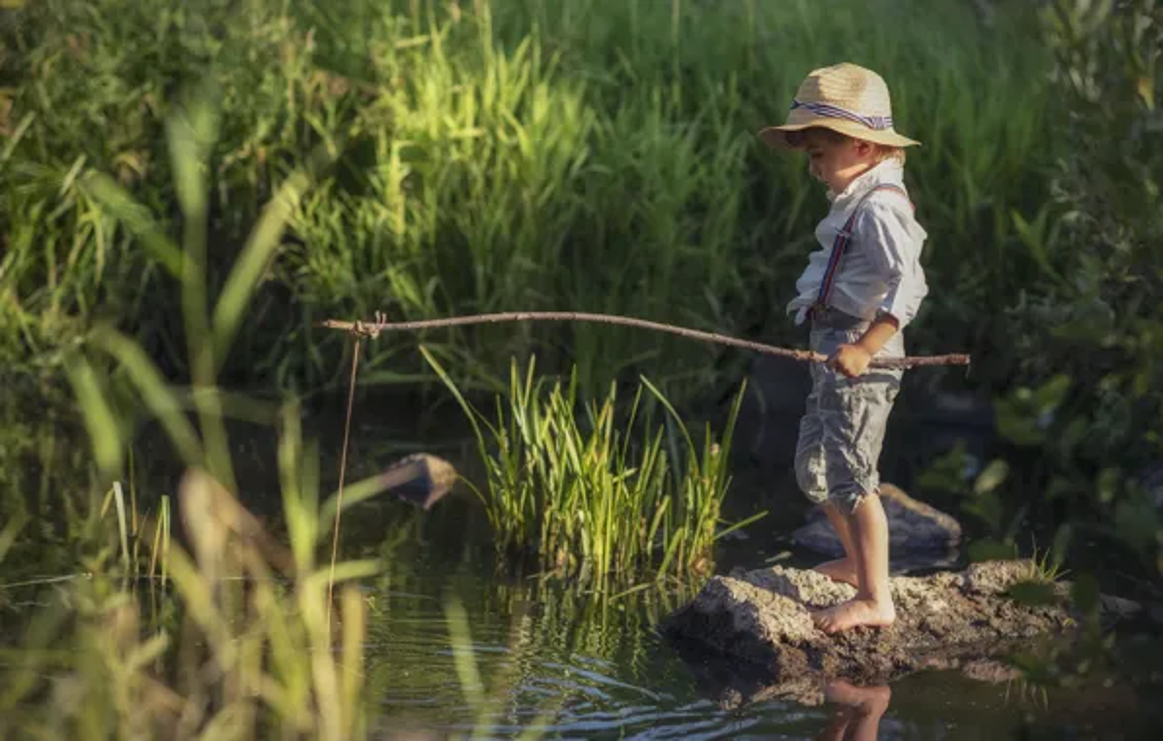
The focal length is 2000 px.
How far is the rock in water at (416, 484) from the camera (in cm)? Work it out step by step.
Opposite edges: (399, 497), (444, 459)
True span ≈ 22.4 cm
Apparent span = sqrt((444 - 399)^2 + (497 - 459)^2) = 59 px
Distance from the camera = focal length * true span / apparent span = 2000 * 22.4 / 59 = 759.3 cm
